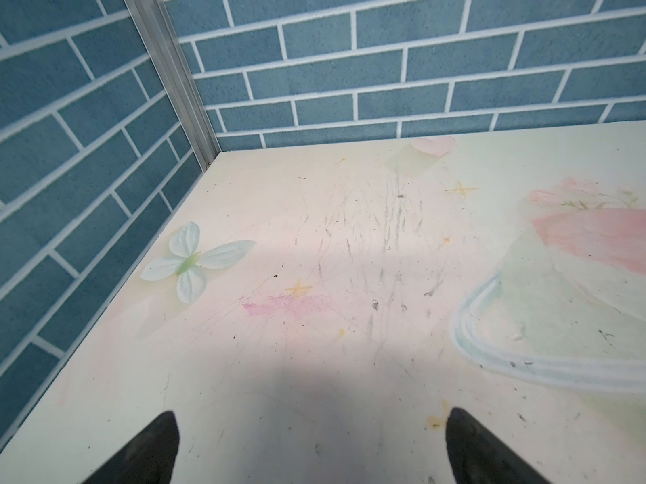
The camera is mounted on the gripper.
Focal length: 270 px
<question>Tell which is farther away: the spot at pixel [489, 77] or the spot at pixel [40, 109].</question>
<answer>The spot at pixel [489, 77].</answer>
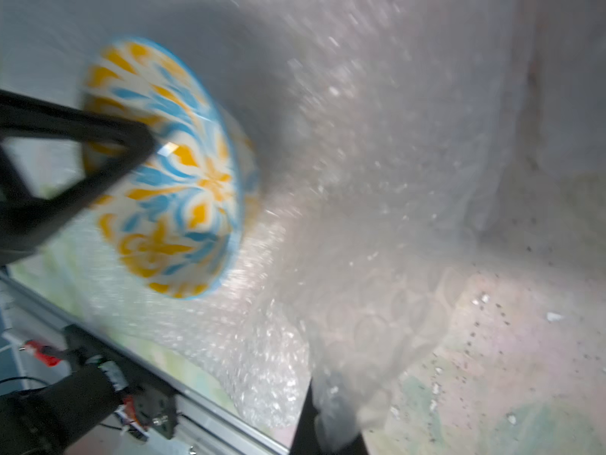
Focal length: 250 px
<question>Tell which is farther away: the spot at pixel [95, 322] or the spot at pixel [438, 257].</question>
<answer>The spot at pixel [95, 322].</answer>
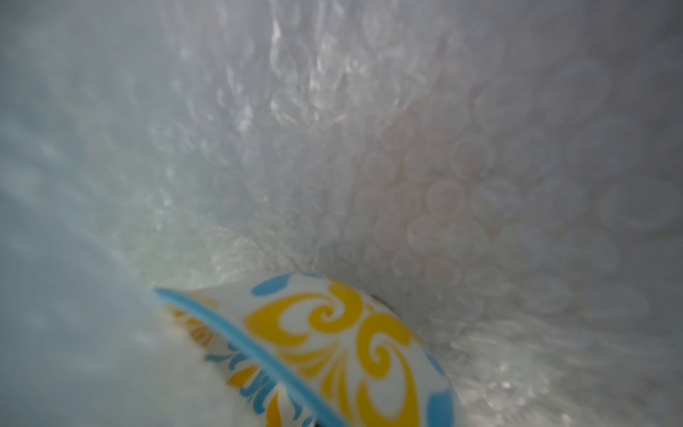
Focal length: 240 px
<question>Tell which is farther away: the spot at pixel [144, 66] or the spot at pixel [327, 145].</question>
<answer>The spot at pixel [144, 66].</answer>
